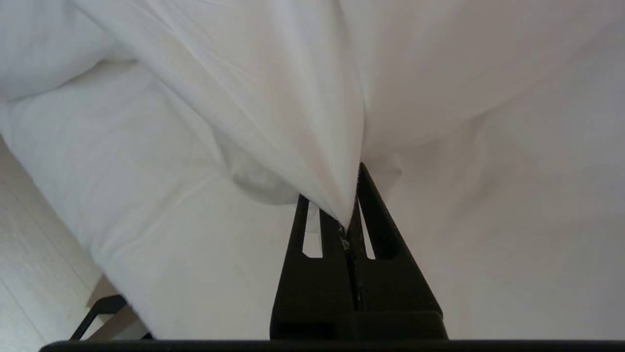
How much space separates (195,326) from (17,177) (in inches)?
49.61

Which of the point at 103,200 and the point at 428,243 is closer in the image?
the point at 428,243

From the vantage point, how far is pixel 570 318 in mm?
181

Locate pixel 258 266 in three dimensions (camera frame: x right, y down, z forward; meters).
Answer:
(-0.039, 0.062, 0.223)

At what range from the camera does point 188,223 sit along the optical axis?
0.24 meters

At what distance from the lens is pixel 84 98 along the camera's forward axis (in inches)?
10.74

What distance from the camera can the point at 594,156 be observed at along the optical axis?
19.3 cm

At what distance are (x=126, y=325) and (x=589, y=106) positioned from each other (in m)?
0.75

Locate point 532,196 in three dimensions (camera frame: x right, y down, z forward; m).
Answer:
(0.137, 0.011, 0.196)

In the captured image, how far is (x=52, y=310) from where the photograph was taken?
0.96 metres

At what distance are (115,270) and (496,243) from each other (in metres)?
0.29

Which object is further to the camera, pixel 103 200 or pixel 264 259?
pixel 103 200

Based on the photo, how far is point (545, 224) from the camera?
192 mm

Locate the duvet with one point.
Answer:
[293, 121]

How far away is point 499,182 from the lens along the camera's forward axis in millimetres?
201

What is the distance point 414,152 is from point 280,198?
0.10 m

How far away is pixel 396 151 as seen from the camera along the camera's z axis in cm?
21.6

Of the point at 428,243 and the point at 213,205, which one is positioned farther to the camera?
the point at 213,205
